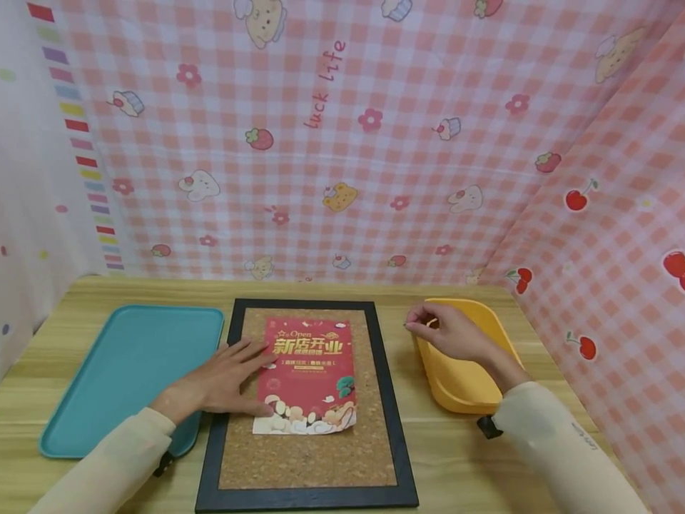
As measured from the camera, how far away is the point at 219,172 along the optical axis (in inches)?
24.27

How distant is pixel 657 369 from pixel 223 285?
755 millimetres

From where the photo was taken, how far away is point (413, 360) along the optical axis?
0.686 meters

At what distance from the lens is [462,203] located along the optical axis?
72.6 centimetres

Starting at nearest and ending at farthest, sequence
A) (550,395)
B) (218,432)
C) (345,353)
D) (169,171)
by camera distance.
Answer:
1. (550,395)
2. (218,432)
3. (169,171)
4. (345,353)

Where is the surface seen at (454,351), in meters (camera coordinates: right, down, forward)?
(0.161, 0.151, 0.527)

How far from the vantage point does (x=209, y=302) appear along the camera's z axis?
2.394ft

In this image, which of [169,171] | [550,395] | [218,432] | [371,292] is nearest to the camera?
[550,395]

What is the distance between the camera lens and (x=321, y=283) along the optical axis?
81.5 centimetres

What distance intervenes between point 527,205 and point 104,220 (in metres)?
0.831

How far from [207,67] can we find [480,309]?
2.154ft

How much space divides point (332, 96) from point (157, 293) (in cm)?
55.5

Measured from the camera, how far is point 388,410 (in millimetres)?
600

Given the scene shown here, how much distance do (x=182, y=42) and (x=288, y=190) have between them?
296mm

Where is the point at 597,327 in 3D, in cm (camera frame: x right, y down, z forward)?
(43.3, 13.4, 63.8)

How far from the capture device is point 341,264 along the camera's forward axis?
807mm

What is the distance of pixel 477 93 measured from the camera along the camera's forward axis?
0.574 meters

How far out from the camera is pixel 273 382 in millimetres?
609

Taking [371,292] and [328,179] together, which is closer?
[328,179]

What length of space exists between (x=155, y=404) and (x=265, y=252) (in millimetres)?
398

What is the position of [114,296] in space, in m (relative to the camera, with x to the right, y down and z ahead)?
(-0.477, 0.092, 0.718)

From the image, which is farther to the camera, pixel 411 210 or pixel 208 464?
pixel 411 210

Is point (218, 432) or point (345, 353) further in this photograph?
point (345, 353)
